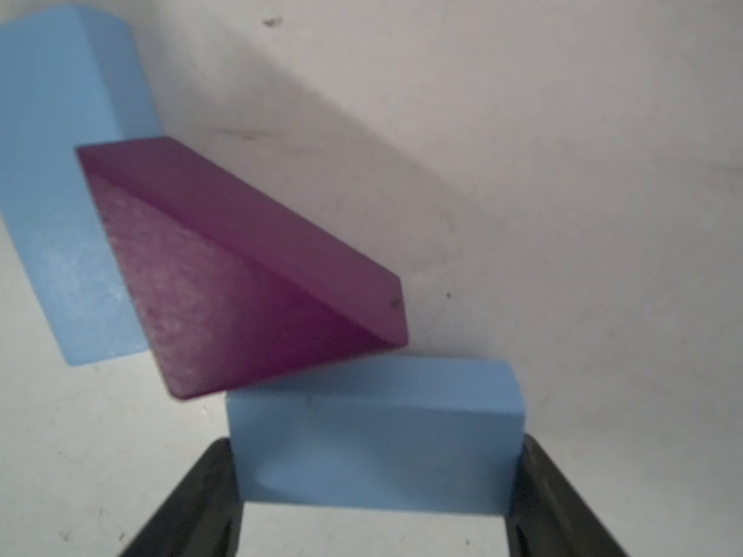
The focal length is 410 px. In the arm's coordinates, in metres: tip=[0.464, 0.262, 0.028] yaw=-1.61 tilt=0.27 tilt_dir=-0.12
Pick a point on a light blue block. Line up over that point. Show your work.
Light blue block: at (377, 433)
Going straight down, the gripper lands at: (378, 461)
Offset right in the image ≈ -0.001 m
Offset up in the image ≈ 0.014 m
Image right, in the arm's axes = (cos(yaw), sin(yaw)) = (cos(-1.61), sin(-1.61)) = (-0.039, -0.999)
Image up, in the arm's axes = (-sin(yaw), cos(yaw)) = (0.999, -0.039)
Move = offset right × image right + offset up × image up = -0.001 × (-0.039, -0.999) + 0.014 × (0.999, -0.039) = (0.014, 0.000) m
Goal = tip + move = (0.464, 0.262) + (0.014, 0.000) = (0.478, 0.262) m
Distance to move = √(0.014² + 0.000²) = 0.014 m
Lined up before the move (within 0.02 m)? 0.014 < 0.02, so yes
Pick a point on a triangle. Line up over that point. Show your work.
Triangle: at (239, 274)
Going straight down, the gripper lands at: (378, 461)
Offset right in the image ≈ -0.023 m
Offset up in the image ≈ 0.049 m
Image right, in the arm's axes = (cos(yaw), sin(yaw)) = (cos(-1.61), sin(-1.61)) = (-0.039, -0.999)
Image up, in the arm's axes = (-sin(yaw), cos(yaw)) = (0.999, -0.039)
Move = offset right × image right + offset up × image up = -0.023 × (-0.039, -0.999) + 0.049 × (0.999, -0.039) = (0.050, 0.021) m
Goal = tip + move = (0.464, 0.262) + (0.050, 0.021) = (0.514, 0.283) m
Distance to move = √(0.050² + 0.021²) = 0.054 m
Lined up before the move (within 0.02 m)? 0.054 ≥ 0.02, so no
